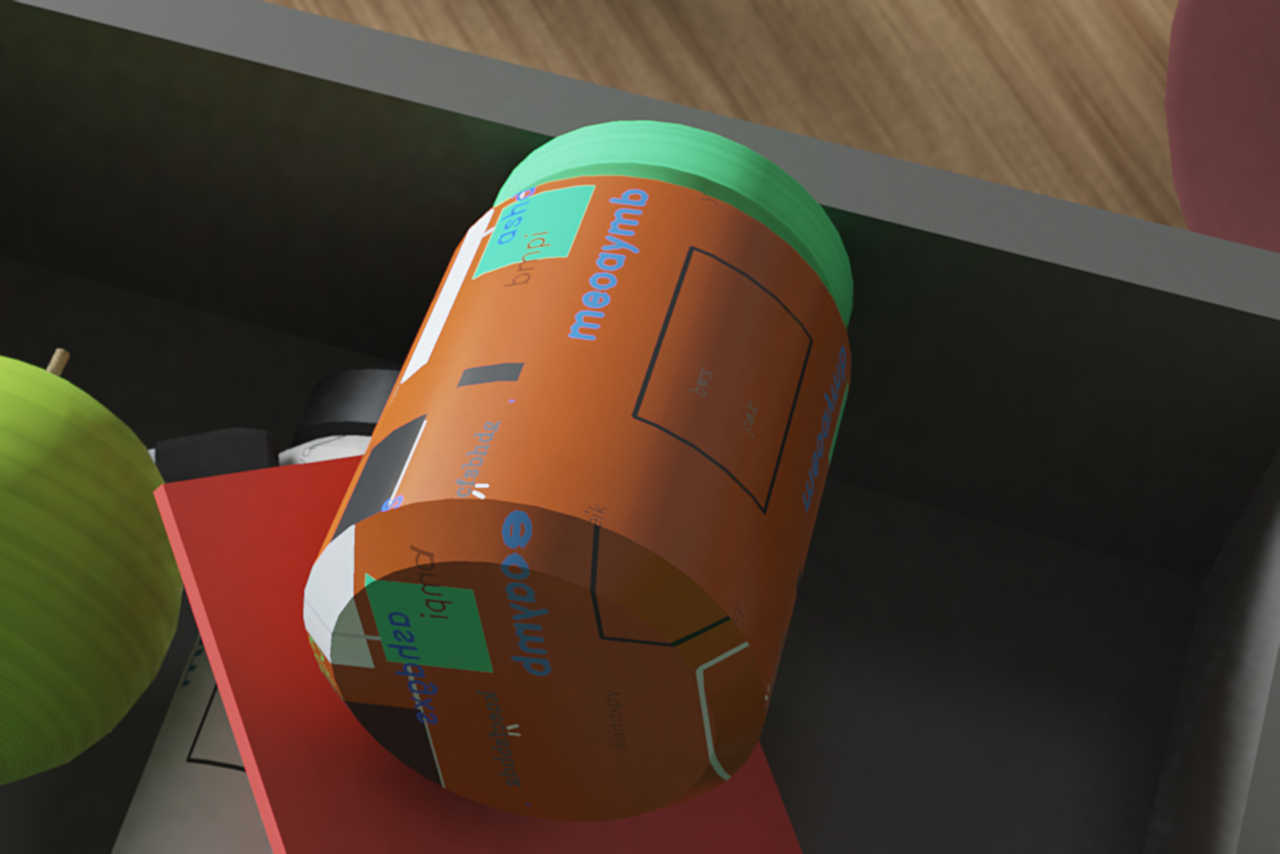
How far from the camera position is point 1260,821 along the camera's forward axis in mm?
346

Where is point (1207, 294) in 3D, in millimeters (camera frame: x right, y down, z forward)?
(93, -22, 381)

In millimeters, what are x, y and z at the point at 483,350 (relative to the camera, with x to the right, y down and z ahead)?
(-23, -11, 341)

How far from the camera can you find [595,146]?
1.240ft

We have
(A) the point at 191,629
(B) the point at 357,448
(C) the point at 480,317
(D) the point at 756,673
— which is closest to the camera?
(D) the point at 756,673

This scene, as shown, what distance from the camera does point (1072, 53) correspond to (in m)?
0.540

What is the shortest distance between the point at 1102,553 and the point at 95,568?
216 millimetres

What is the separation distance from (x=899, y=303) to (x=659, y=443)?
99mm

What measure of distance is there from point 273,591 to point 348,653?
0.109 feet

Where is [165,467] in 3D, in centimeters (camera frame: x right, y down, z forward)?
(-8.7, 0.7, 42.8)

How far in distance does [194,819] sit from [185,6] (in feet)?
0.463

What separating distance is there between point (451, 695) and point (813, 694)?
0.153 metres

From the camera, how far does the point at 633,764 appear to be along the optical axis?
0.340 m

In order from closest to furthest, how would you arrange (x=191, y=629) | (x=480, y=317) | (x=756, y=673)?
(x=756, y=673)
(x=480, y=317)
(x=191, y=629)

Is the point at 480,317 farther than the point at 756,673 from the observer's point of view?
Yes

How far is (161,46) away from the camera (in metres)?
0.410

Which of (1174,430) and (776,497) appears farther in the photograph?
(1174,430)

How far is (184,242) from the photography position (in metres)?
0.485

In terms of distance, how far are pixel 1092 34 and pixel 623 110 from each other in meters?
0.183

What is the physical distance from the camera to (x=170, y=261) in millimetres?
497

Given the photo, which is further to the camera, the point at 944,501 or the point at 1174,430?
the point at 944,501

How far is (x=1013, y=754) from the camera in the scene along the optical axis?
471 millimetres

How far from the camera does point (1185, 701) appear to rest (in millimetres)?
460
